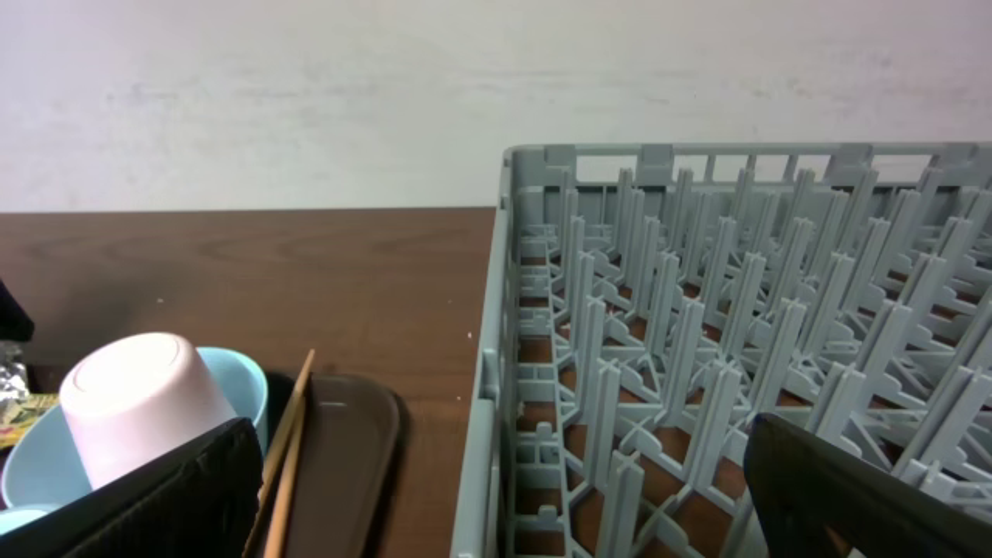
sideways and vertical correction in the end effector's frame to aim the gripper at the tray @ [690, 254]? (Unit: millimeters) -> Right 176 mm, then down 98 mm
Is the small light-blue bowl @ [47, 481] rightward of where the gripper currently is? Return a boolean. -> False
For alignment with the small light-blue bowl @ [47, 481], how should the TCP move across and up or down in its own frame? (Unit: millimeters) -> Left 227 mm, then down 129 mm
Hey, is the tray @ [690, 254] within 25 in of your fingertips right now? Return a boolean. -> True
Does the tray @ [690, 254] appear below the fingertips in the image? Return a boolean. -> False
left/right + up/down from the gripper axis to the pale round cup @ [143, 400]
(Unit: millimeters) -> Left 159 mm, then down 74 mm
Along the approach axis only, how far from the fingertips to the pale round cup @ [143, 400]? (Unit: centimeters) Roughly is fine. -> Approx. 11 cm
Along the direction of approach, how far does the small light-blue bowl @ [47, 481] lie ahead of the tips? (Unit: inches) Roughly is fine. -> Approx. 5 in
